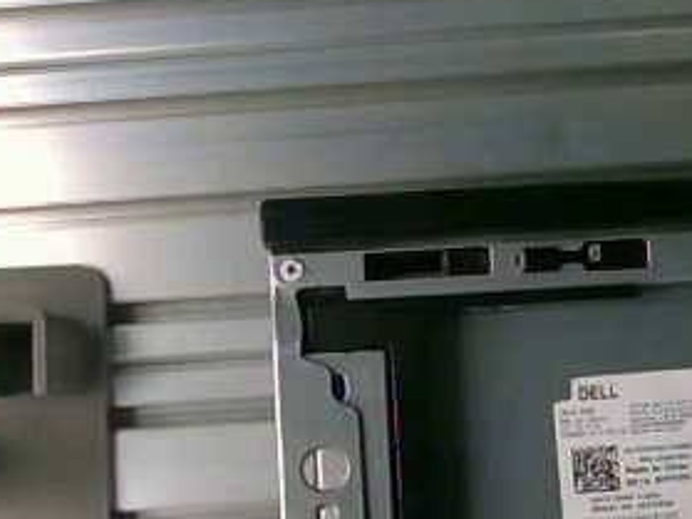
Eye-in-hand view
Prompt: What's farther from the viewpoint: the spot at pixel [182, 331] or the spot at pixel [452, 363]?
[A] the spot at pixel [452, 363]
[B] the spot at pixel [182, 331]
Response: B

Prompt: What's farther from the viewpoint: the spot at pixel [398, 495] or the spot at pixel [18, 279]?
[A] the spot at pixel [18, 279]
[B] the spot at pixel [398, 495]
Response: A

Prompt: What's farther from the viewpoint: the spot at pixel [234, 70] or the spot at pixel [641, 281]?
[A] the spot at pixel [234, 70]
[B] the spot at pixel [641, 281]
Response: A

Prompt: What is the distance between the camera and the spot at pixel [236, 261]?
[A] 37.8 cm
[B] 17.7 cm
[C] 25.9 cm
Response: A

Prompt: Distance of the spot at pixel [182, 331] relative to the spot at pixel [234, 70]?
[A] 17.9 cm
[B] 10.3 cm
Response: B

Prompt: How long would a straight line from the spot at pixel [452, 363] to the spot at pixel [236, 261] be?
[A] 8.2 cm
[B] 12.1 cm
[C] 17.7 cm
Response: C

